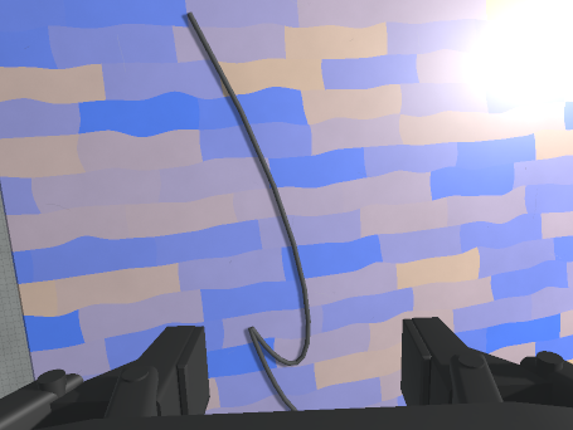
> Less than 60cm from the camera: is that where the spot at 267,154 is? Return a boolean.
True
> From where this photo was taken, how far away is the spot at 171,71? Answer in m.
Around 0.336m.
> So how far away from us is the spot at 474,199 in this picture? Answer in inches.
Around 15.5in.
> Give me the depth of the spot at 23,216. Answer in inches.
Around 12.9in.
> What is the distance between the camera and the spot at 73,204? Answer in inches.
Around 13.1in.
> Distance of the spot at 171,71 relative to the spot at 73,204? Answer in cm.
Around 12.1cm.
